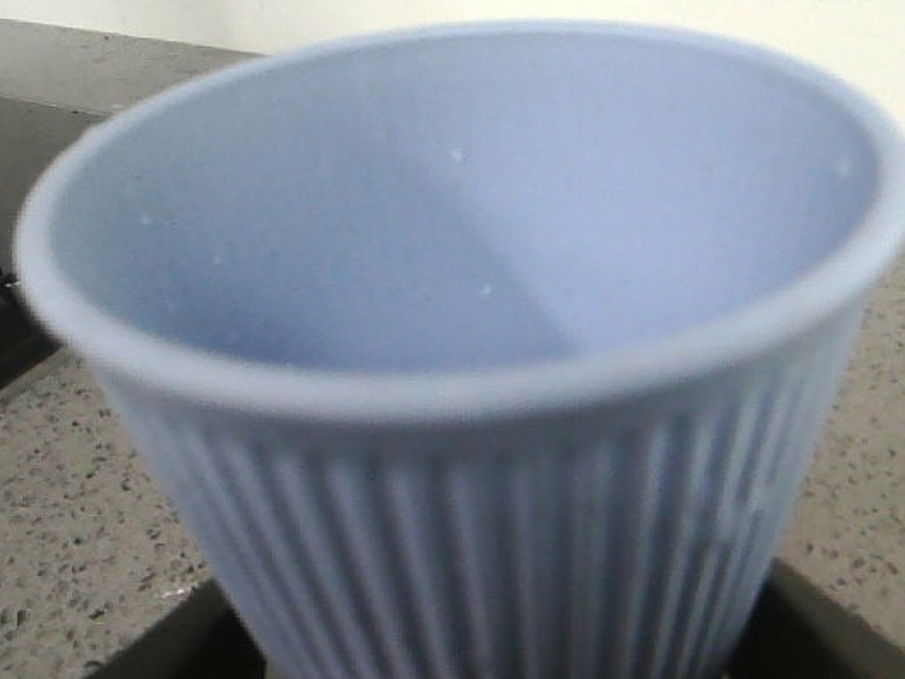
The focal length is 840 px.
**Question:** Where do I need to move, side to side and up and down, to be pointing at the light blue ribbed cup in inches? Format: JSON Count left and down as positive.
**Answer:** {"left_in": 0.3, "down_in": -1.4}

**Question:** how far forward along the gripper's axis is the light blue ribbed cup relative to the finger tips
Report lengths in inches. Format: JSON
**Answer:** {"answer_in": 0.9}

